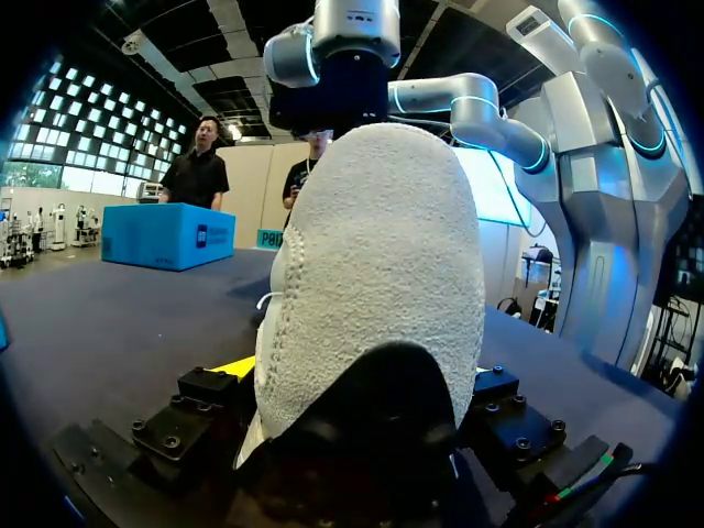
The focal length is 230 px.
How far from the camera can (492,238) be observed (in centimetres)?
235.1

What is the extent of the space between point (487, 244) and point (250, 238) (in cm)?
271.1

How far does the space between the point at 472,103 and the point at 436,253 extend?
53.1cm

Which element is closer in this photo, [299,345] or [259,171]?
[299,345]

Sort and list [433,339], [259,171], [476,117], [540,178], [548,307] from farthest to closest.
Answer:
[259,171] → [548,307] → [540,178] → [476,117] → [433,339]

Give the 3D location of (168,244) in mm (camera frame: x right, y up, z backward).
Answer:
(-376, 51, -374)

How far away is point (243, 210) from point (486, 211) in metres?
2.473

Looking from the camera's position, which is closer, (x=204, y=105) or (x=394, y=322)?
(x=394, y=322)

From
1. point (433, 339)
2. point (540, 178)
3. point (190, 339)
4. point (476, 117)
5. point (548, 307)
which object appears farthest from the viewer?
point (548, 307)

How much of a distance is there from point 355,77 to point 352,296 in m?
0.196

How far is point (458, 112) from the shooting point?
0.399 metres

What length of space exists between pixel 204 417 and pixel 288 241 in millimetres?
68

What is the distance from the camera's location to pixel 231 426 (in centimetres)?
6.3

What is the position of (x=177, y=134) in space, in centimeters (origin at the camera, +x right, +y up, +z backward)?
(-458.1, 357.5, -410.7)

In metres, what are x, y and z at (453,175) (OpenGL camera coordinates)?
(0.037, 0.033, -0.072)

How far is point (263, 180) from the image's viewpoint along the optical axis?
2.354m

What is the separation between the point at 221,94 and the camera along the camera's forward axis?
144.48 inches

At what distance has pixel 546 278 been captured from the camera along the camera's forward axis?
80.65 inches

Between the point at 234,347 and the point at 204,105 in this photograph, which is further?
the point at 204,105

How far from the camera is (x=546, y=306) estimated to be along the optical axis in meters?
1.691

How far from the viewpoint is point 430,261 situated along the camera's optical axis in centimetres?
6.5

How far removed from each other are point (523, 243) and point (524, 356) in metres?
3.020

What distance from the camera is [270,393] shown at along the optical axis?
63 mm
